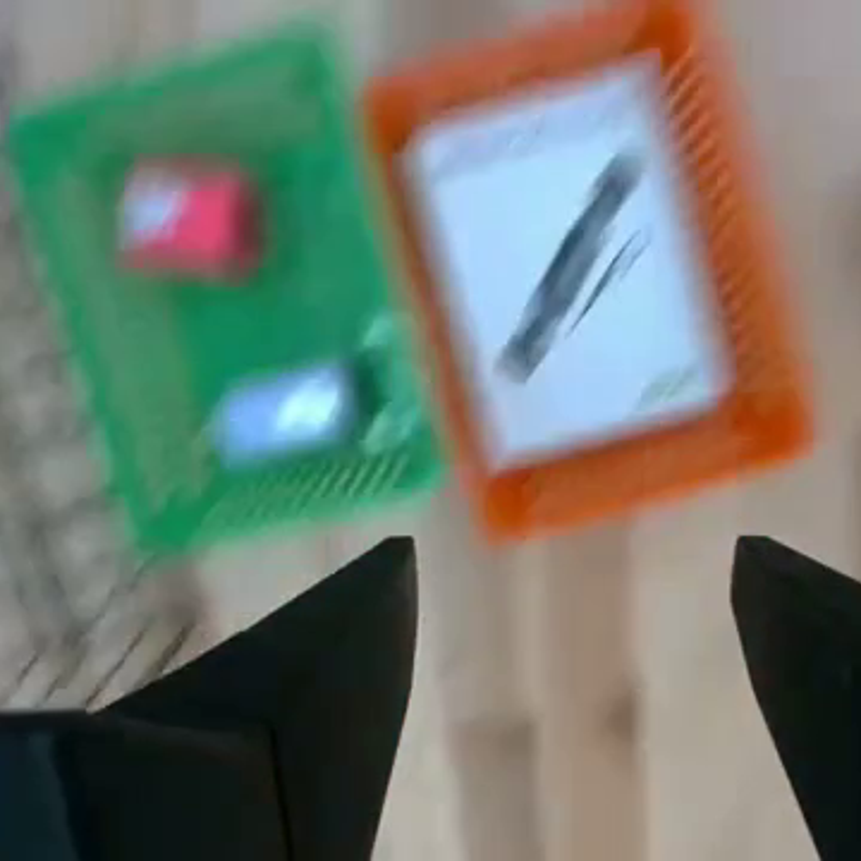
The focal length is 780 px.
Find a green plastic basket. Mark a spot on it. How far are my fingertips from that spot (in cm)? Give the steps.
Where the fingertips would meet: at (584, 574), depth ≈ 11.0 cm
Green plastic basket: at (209, 285), depth ≈ 30.9 cm
Forward = object depth - fingertip depth = 30.9 - 11.0 = 19.9 cm
Right of the fingertips ≈ -13.1 cm
Down from the fingertips ≈ -8.0 cm
Straight-line distance = √(forward² + right² + down²) = √(19.9² + (-13.1)² + (-8.0)²) = 25.1 cm
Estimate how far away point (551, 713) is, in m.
0.334
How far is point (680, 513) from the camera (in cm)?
31.6
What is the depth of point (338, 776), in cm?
7.3
